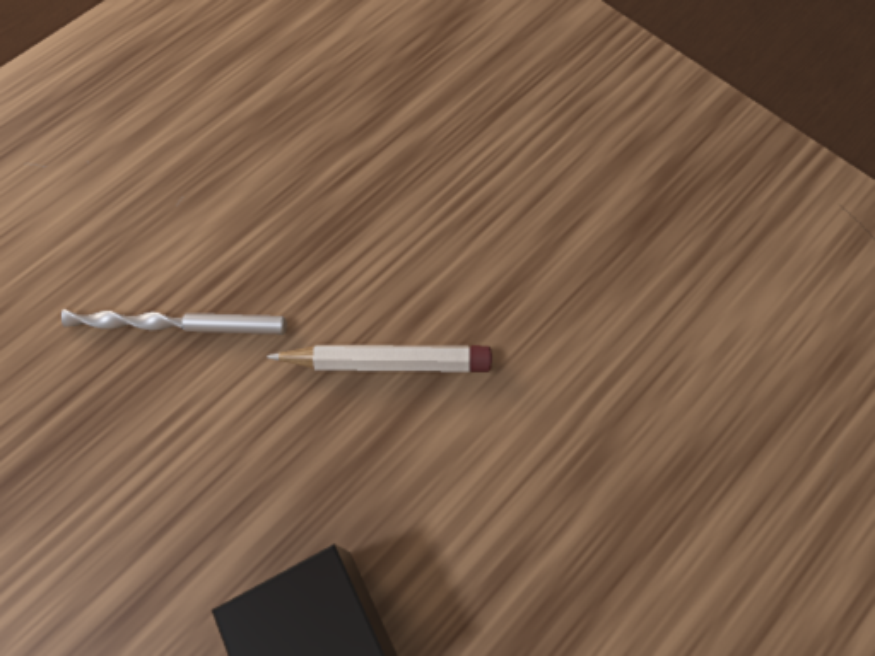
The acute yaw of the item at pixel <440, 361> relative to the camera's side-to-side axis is 1 deg.
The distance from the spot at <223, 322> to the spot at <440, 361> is 8.6 cm.
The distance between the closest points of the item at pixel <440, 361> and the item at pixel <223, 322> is 0.8 cm.
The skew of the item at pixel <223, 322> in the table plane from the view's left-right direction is 2 deg.
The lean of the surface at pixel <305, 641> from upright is 90 deg.
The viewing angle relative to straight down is 22 deg.
